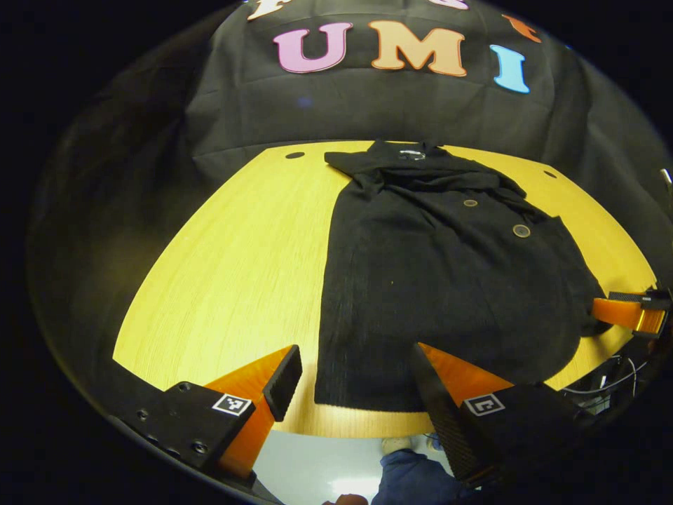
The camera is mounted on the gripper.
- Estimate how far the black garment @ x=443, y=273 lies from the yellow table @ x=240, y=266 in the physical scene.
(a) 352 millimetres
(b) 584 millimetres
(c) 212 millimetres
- c
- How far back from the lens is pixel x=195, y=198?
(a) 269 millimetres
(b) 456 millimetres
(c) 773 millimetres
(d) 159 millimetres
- c
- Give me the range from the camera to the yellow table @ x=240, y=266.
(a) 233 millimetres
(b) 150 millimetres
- a
